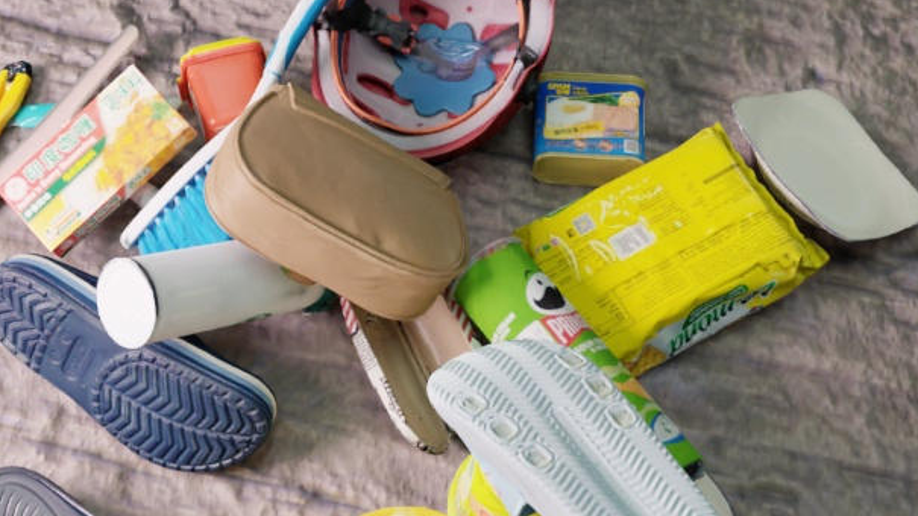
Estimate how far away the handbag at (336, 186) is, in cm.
107.2
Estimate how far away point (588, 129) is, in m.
1.192
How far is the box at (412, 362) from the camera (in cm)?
111.6
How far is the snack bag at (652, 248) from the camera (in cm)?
114.9
